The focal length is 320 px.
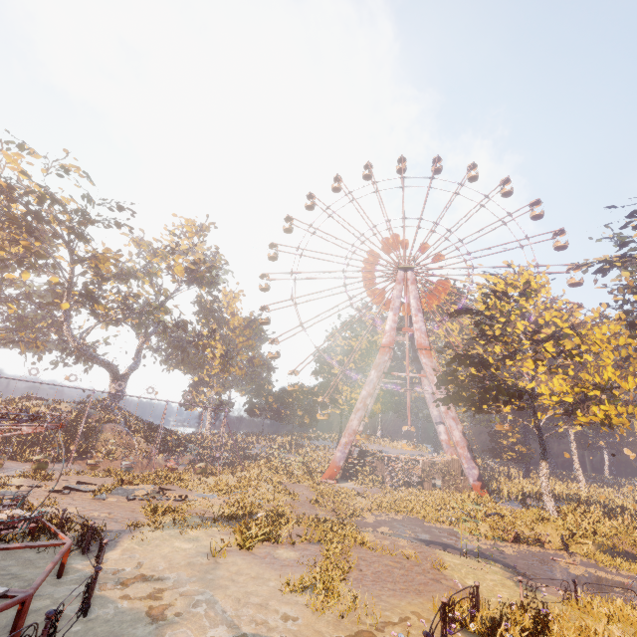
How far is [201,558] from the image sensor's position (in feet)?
35.9

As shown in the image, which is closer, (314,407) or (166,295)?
(166,295)

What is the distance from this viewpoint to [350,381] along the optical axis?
58562 millimetres

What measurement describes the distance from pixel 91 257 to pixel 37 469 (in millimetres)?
19508

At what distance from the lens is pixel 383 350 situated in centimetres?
3850

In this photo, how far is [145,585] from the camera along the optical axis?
9055 millimetres

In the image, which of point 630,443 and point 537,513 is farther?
point 630,443

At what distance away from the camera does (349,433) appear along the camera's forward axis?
3497 cm

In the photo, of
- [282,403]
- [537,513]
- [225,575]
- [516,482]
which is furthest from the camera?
[282,403]

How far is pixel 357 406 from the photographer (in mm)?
36188

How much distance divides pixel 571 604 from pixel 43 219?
41.6 metres

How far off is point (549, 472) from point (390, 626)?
76.7m

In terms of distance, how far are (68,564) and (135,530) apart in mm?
2914

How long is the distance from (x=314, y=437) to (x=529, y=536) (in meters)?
52.7

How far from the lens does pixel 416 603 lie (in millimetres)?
9609

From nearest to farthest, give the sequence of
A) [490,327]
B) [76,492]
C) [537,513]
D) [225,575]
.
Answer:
[225,575] < [76,492] < [537,513] < [490,327]

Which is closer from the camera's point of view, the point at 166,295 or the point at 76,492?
the point at 76,492

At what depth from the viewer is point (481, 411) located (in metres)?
25.5

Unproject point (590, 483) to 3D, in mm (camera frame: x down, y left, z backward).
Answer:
(28268, -46714, -54656)

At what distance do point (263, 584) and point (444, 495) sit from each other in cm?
2683

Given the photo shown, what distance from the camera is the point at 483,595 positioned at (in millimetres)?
10594

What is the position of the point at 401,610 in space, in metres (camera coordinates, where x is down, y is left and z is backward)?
(8.34, -2.37, -9.09)

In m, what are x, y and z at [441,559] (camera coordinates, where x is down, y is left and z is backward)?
(9.55, -4.86, -12.60)
